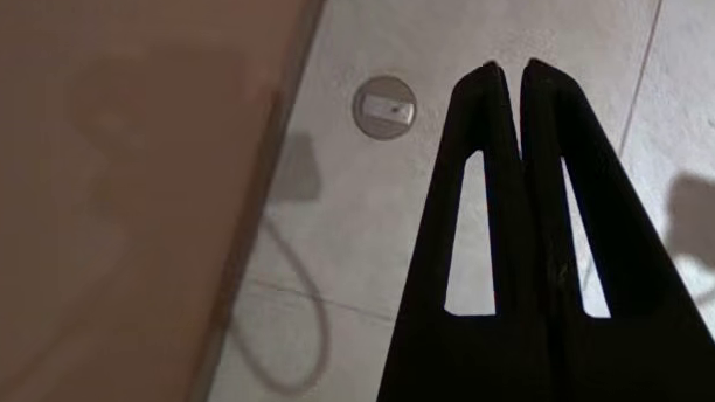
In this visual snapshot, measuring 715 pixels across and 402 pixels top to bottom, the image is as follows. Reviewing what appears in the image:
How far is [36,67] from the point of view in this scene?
0.31 metres

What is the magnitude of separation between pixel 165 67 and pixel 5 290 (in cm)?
14.4

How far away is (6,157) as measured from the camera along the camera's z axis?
315mm

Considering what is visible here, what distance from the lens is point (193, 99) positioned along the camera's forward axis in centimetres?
48.2

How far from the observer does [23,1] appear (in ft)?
0.96

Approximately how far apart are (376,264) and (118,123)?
361mm

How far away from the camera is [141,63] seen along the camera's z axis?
1.298 ft

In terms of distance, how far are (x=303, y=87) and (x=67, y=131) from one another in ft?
1.25

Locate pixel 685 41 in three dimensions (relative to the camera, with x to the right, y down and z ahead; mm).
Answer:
(307, -151, 684)

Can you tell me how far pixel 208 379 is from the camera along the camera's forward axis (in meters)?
0.72

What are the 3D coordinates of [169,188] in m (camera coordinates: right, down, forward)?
(-0.118, -0.009, 0.491)

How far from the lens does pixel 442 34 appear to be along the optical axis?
27.64 inches

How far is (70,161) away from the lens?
0.36 m

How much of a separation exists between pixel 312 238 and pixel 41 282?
0.36m

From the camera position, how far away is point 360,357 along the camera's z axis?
716 millimetres

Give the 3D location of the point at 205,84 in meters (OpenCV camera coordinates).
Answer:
(-0.099, -0.075, 0.491)

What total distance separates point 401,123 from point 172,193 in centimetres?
26.7
